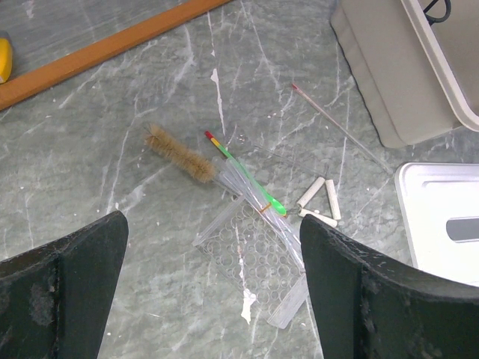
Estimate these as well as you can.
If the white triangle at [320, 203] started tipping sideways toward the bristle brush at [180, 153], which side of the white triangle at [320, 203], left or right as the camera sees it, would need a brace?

Left

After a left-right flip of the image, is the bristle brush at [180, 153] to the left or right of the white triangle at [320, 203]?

Right

